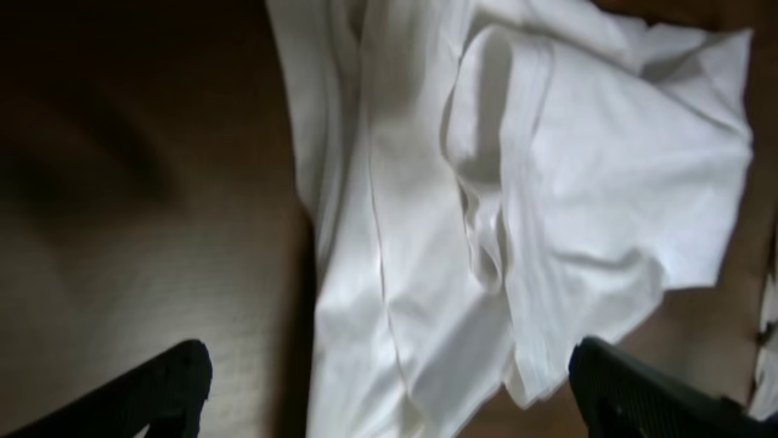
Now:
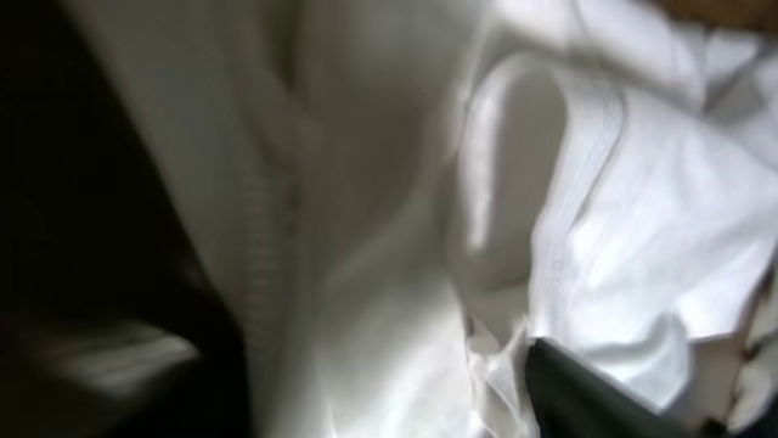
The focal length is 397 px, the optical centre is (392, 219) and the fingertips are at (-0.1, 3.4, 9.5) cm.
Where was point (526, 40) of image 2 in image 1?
[496, 17]
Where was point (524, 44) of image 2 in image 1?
[494, 19]
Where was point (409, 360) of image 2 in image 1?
[423, 214]
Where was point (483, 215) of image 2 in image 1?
[472, 132]
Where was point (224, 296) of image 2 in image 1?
[301, 162]
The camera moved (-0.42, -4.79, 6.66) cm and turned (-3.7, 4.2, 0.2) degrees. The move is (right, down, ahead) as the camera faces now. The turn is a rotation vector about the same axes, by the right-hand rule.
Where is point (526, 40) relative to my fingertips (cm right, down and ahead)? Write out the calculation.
In image 1: (496, 17)
Lens distortion: small
Without the rotation = (496, 17) rotated by (3.7, -4.2, -0.2) degrees = (468, -13)
Disparity in x = 468 − 526 = -58 px
Pixels from centre = 468 − 392 = 76 px
Depth = (focal length × move right − pixels from centre × move ahead) / disparity = (397 × (-0.42) − 76 × 6.66) / (-58) = (-166.74 − 506.16) / (-58) = -672.9 / (-58) = 11.6 cm
Right of the camera = (x − centre x) × depth / focal length = (526 − 392) × 11.6 / 397 = 3.9 cm
Down from the camera = (y − centre y) × depth / focal length = (40 − 219) × 11.6 / 397 = -5.2 cm
From the fingertips = (right, down, depth) − fingertips = (3.9, -5.2, 11.6) − (-0.1, 3.4, 9.5) = (4.0, -8.6, 2.1) cm
Would the fingertips close on that exact spot? no
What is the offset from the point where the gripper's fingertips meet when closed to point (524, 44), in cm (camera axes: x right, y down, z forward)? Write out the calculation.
In image 1: (494, 19)
Lens distortion: small
Without the rotation = (494, 19) rotated by (3.7, -4.2, -0.2) degrees = (466, -11)
Disparity in x = 466 − 524 = -58 px
Pixels from centre = 466 − 392 = 74 px
Depth = (focal length × move right − pixels from centre × move ahead) / disparity = (397 × (-0.42) − 74 × 6.66) / (-58) = (-166.74 − 492.84) / (-58) = -659.58 / (-58) = 11.4 cm
Right of the camera = (x − centre x) × depth / focal length = (524 − 392) × 11.4 / 397 = 3.8 cm
Down from the camera = (y − centre y) × depth / focal length = (44 − 219) × 11.4 / 397 = -5.0 cm
From the fingertips = (right, down, depth) − fingertips = (3.8, -5.0, 11.4) − (-0.1, 3.4, 9.5) = (3.9, -8.4, 1.9) cm
Would the fingertips close on that exact spot? no
